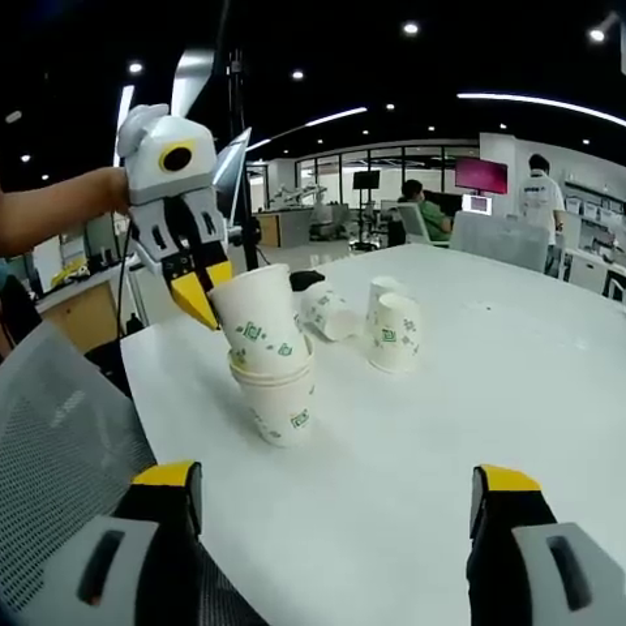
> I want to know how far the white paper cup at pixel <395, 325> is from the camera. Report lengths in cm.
I'd say 32.1 centimeters.
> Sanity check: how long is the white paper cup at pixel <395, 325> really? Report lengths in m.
Looks like 0.098 meters.
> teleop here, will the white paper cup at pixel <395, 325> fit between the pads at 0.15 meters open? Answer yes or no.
Yes
